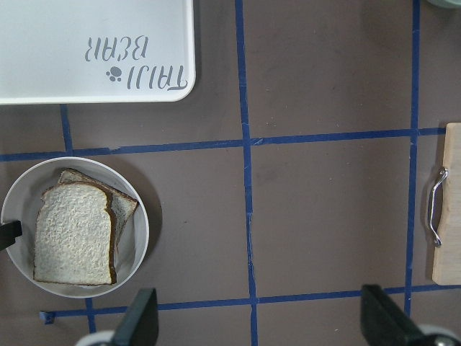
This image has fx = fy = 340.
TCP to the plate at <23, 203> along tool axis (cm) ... 29.8
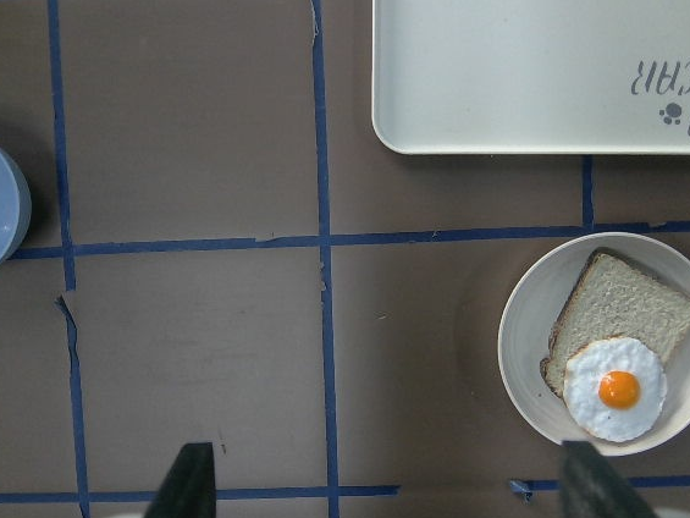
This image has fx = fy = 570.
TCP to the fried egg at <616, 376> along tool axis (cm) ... 32.1
